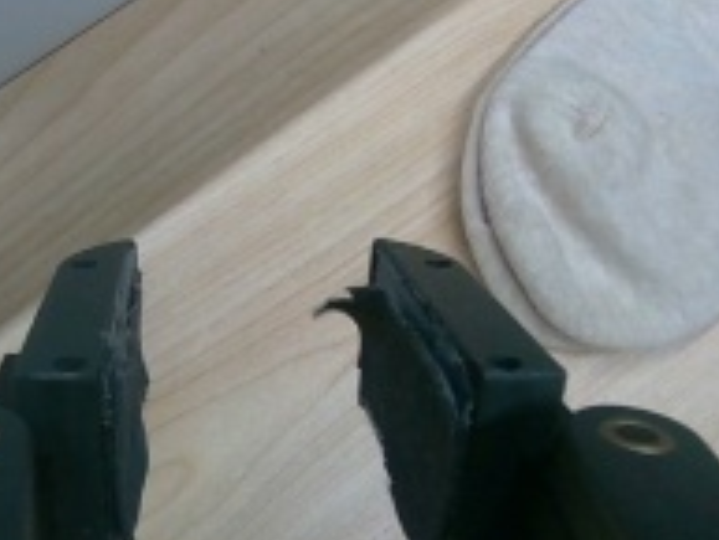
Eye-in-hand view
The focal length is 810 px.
Operator: What depth does the camera see the surface at (597, 31) at? Use cm.
Robot: 21.9
Operator: which one is more distant the surface at (694, 389) or the surface at (106, 236)
Robot: surface at (694, 389)
Operator: Depth estimate for the sock near (694, 113), please. Use cm.
Robot: 22.2
Operator: I'd like the distance from the camera to the surface at (445, 16). Use cm.
Robot: 20.9
Operator: In three-dimensional space, how far apart are the sock near (694, 113) and the surface at (162, 117)? Use cm.
Robot: 13.2
Operator: Camera-to-surface at (162, 117) range? Use cm.
Robot: 18.2
Operator: distance camera the surface at (590, 389)
Use cm.
Robot: 20.0
